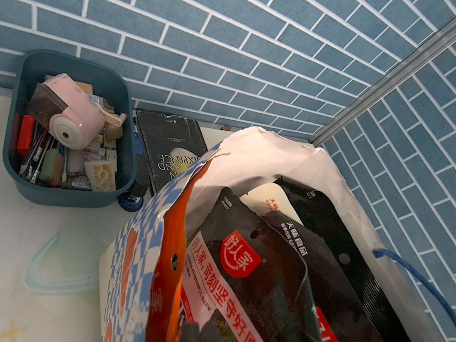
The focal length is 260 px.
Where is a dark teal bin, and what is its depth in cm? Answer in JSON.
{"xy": [39, 63], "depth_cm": 40.7}
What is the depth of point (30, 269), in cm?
32.5
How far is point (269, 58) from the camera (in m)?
0.541
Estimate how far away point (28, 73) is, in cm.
39.9
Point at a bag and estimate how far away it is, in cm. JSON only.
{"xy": [255, 156], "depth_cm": 20.9}
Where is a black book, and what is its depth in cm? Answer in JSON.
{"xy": [173, 140], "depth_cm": 51.3}
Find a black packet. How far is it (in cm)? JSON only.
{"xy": [313, 205], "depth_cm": 23.8}
